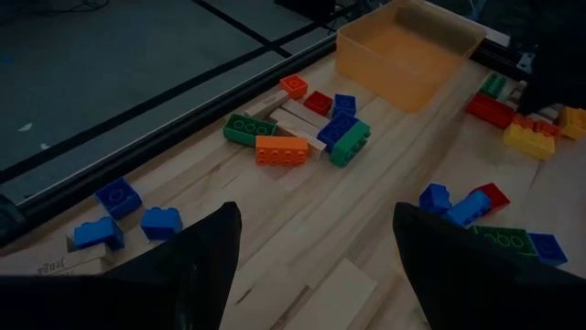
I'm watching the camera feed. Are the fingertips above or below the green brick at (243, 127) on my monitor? Below.
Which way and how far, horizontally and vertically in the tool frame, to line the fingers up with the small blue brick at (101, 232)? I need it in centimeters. 19.1 centimeters left, 9.5 centimeters down.
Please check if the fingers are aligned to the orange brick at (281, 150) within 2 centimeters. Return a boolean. False
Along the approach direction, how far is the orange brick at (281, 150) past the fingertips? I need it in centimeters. 25.4 centimeters.
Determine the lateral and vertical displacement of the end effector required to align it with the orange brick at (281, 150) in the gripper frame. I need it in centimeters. 2.8 centimeters left, 5.0 centimeters down.
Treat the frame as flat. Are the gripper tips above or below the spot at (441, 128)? Below.
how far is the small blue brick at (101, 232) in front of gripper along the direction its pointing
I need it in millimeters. 140 millimeters.
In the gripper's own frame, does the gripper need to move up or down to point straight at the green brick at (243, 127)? Down.
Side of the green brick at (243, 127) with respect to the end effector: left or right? Left.
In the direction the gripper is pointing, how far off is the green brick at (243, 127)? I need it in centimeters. 29.1 centimeters.
